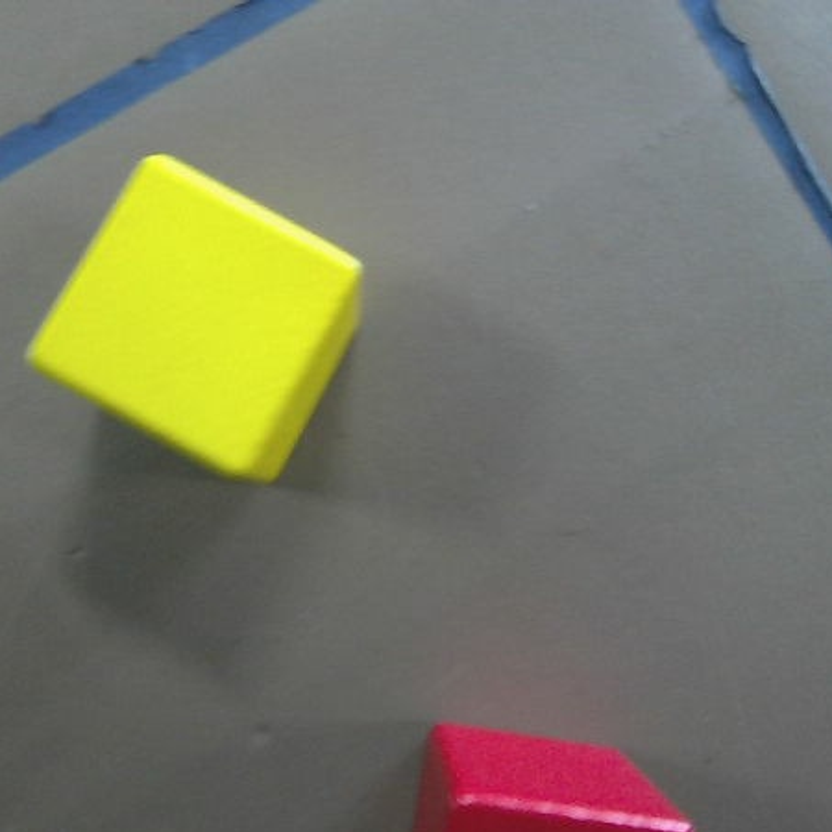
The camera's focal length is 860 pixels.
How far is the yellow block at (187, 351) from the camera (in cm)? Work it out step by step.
Physical size ≈ 5.0 cm
Edges: (144, 428), (267, 209)
Size in the image = √((267 − 144)² + (428 − 209)²) = 251 px
Distance = focal length × physical size / size in the image = 860 × 5.0 / 251 = 17.1 cm
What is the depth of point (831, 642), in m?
0.223
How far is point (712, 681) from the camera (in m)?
0.221
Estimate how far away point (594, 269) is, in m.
0.225
